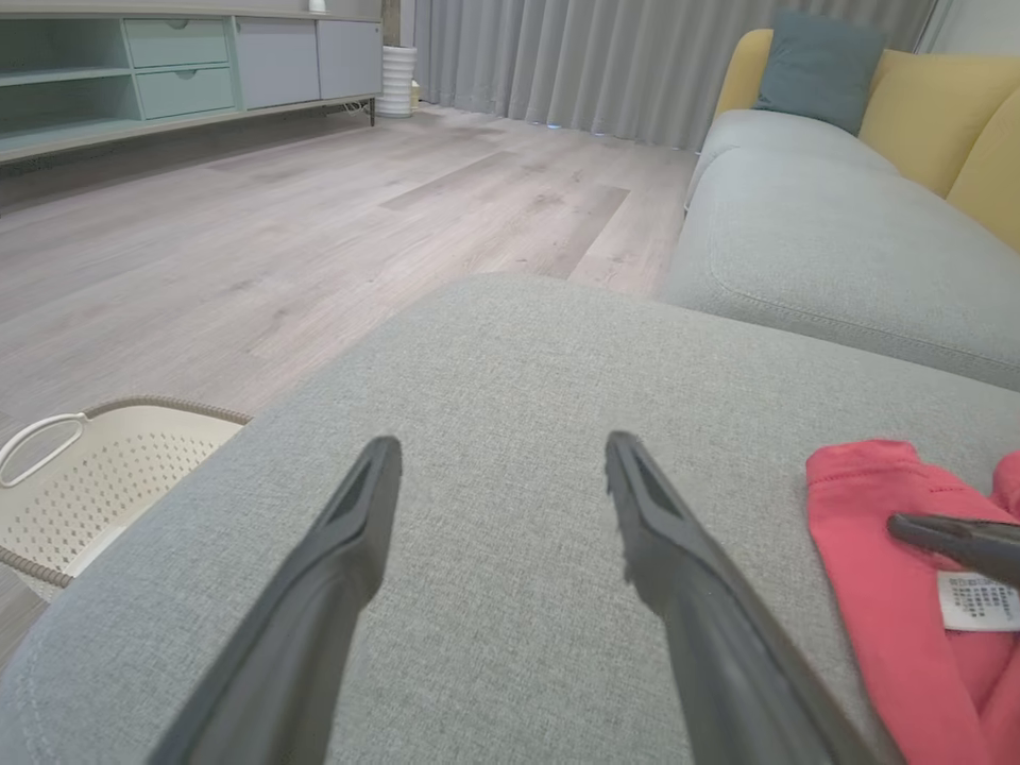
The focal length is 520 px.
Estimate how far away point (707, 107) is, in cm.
315.2
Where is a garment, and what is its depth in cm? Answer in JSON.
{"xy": [989, 697], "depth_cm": 17.3}
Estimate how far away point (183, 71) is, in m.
1.727
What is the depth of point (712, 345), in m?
0.397
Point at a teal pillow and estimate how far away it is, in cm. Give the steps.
Position in the image: (823, 51)
Opposite edges: (767, 58), (869, 83)
Apparent size = √((869 − 767)² + (83 − 58)²) = 105 px
True size ≈ 43.5 cm
Depth = focal length × true size ÷ apparent size = 520 × 43.5 ÷ 105 = 215.4 cm
